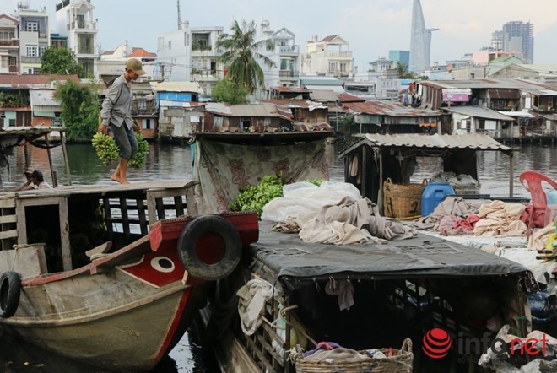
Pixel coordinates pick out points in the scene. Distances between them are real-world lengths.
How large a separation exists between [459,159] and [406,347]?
35.3 feet

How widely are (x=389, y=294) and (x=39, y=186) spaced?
4.35 m

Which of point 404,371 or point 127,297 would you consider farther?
point 127,297

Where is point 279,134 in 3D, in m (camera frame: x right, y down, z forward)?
(0.02, -0.74, 11.86)

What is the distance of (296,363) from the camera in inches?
220

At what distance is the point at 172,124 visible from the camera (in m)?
49.9

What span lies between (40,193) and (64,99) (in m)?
42.7

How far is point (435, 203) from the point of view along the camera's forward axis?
1280 centimetres

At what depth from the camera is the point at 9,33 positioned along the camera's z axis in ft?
209

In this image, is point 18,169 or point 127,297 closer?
point 127,297

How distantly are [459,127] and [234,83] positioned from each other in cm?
1434

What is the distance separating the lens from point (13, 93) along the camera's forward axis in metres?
51.5

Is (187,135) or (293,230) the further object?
(187,135)

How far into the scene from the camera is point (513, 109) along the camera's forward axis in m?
53.3

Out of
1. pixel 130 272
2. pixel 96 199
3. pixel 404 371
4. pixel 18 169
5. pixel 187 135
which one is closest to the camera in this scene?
pixel 404 371

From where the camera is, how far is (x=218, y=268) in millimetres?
6551

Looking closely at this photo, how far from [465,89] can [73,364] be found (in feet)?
152

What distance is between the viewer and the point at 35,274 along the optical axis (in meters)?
7.95

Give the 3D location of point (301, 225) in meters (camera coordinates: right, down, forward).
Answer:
(0.23, 0.39, 8.17)

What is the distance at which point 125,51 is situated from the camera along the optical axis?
75125 millimetres

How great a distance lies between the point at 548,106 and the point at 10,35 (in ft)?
131

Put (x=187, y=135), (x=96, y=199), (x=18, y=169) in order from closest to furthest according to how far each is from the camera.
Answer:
(x=96, y=199), (x=18, y=169), (x=187, y=135)

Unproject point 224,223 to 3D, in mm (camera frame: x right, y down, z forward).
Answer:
(-425, 291, 6559)
